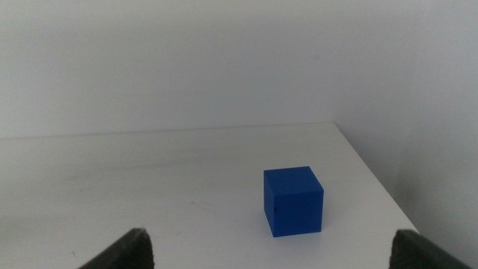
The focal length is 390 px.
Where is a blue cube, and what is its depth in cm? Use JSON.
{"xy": [293, 189], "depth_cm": 38.4}
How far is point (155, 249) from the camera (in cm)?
38.6
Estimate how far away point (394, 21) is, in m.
0.620
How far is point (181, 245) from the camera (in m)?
0.392
